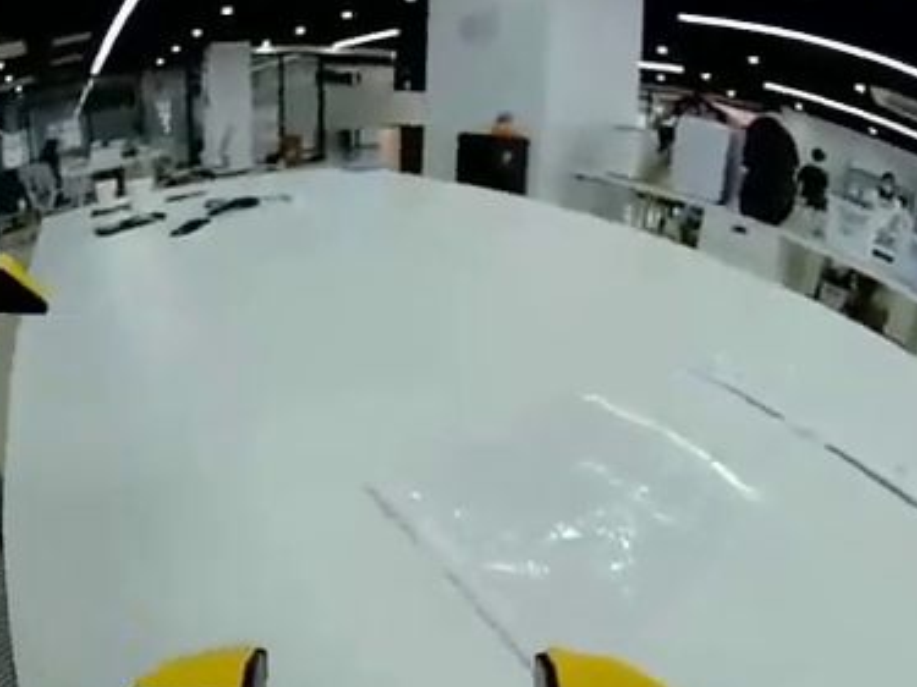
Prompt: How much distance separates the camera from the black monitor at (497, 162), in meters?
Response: 2.557 metres.

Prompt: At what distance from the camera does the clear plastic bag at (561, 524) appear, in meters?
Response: 0.278 metres.

